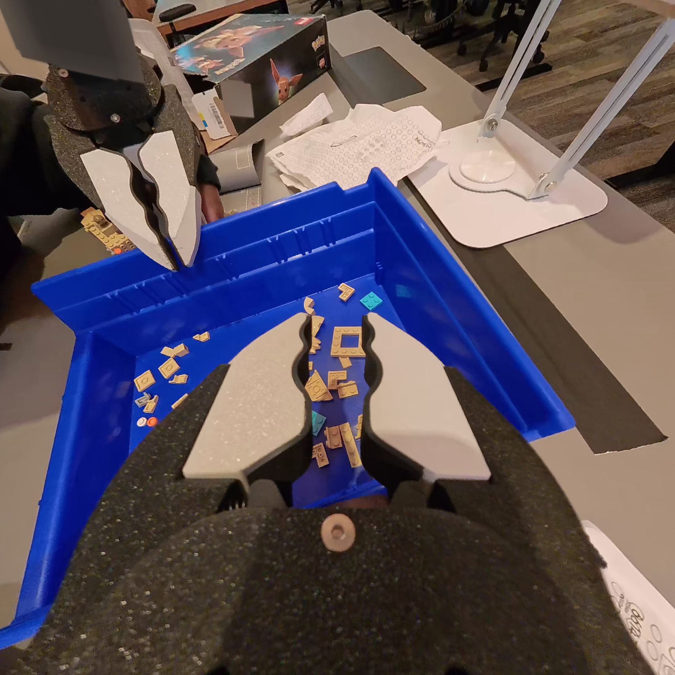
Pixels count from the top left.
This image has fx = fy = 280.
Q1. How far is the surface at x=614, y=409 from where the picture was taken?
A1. Estimated at 20.4 cm.

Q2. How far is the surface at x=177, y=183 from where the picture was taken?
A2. Estimated at 19.9 cm.

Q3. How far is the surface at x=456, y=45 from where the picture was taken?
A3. Estimated at 252.7 cm.

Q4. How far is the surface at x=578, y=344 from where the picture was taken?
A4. Estimated at 23.1 cm.

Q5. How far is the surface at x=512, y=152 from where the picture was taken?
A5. Estimated at 35.5 cm.

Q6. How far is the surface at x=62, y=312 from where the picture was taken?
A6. Estimated at 23.3 cm.

